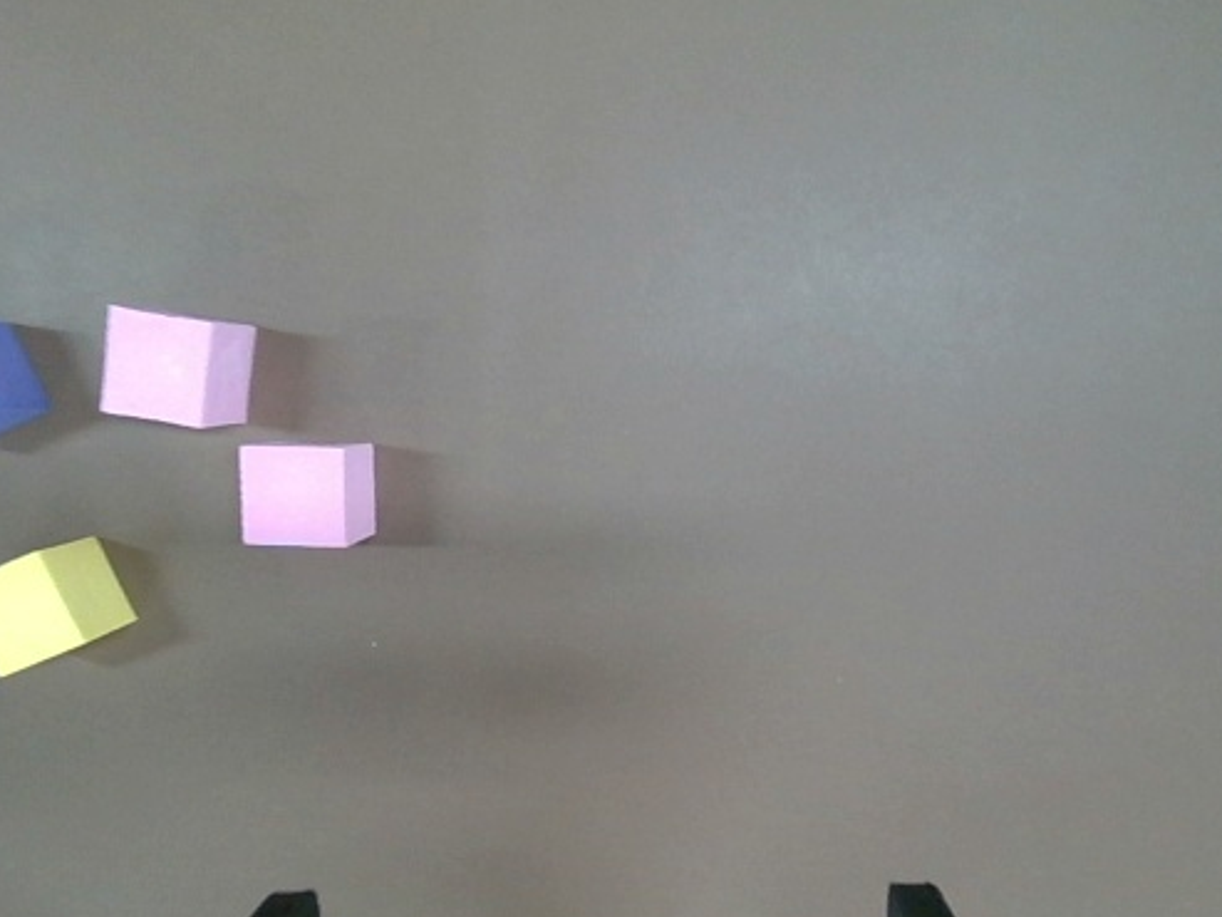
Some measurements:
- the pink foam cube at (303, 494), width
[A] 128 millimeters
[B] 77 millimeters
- B
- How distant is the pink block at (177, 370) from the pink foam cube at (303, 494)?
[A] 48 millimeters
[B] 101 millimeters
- B
